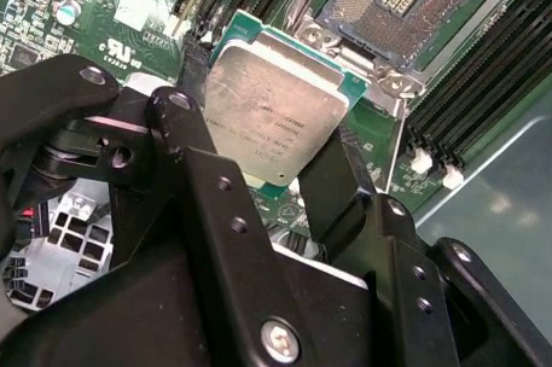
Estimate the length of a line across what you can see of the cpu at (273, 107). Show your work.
True size: about 4.3 cm
Edges: (208, 71), (327, 138)
Size in pixels = sqrt((327 - 208)^2 + (138 - 71)^2) = 137 px
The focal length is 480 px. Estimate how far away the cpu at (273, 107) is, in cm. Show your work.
Distance = focal length * true size / size in pixels = 480 * 4.3 / 137 = 15.1 cm
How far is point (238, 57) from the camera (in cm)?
14.1
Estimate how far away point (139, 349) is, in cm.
6.1
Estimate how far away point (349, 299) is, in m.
0.090
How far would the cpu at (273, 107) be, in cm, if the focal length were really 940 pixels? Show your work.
Distance = focal length * true size / size in pixels = 940 * 4.3 / 137 = 29.5 cm
